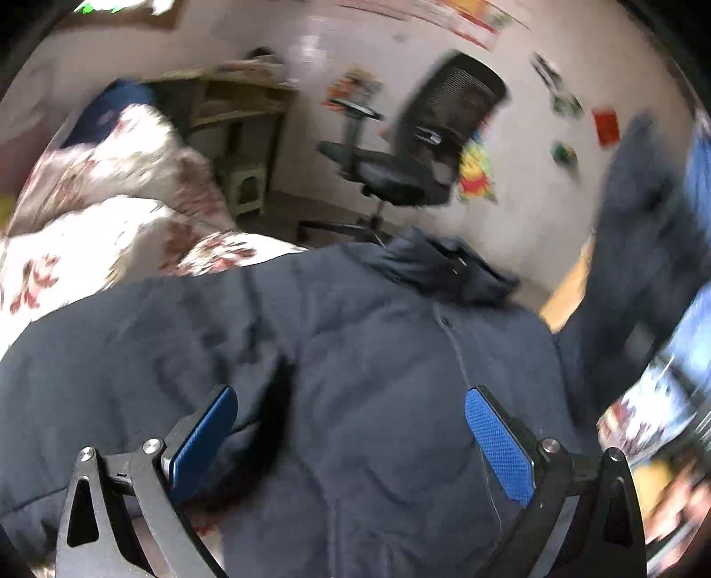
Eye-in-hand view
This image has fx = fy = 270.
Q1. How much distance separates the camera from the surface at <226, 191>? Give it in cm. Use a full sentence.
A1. Seen from the camera, the surface at <226, 191> lies at a depth of 113.0 cm.

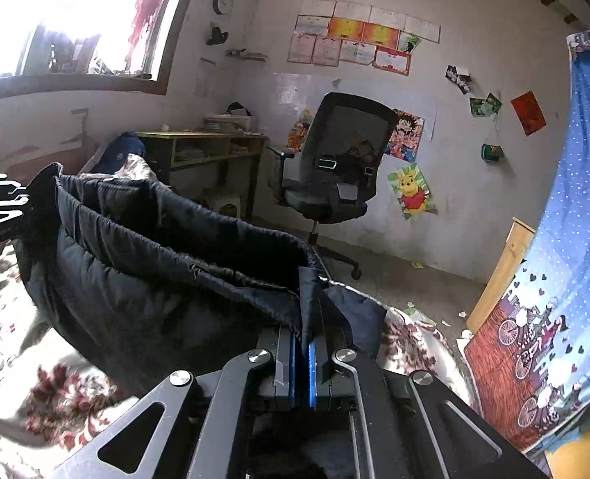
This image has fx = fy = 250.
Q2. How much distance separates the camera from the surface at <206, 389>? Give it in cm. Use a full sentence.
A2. Seen from the camera, the surface at <206, 389> lies at a depth of 6.8 cm.

